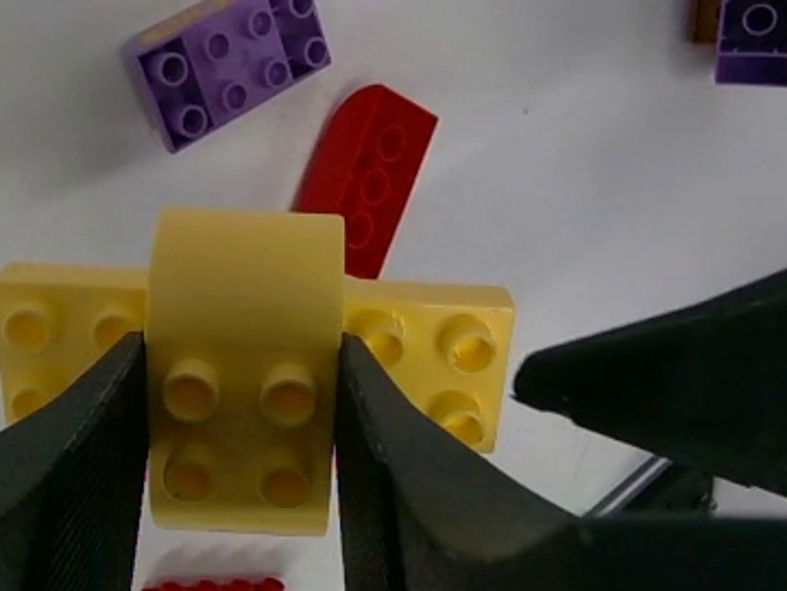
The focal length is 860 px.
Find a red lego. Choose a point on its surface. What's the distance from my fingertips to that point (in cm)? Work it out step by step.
Where the fingertips would meet: pixel (242, 347), depth ~ 14.9 cm
Red lego: pixel (365, 171), depth ~ 28.9 cm
Forward = object depth - fingertip depth = 28.9 - 14.9 = 14.0 cm
Right of the fingertips ~ 3.6 cm
Down from the fingertips ~ -4.3 cm
Straight-line distance = sqrt(forward**2 + right**2 + down**2) = sqrt(14.0**2 + 3.6**2 + (-4.3)**2) = 15.1 cm
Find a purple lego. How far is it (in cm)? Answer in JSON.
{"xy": [232, 57], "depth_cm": 25.0}
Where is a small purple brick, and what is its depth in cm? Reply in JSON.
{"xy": [766, 11], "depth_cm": 36.3}
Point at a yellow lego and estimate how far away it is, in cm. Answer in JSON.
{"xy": [247, 393], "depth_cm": 13.5}
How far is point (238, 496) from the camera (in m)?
0.141
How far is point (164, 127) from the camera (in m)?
0.244
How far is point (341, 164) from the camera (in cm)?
28.4
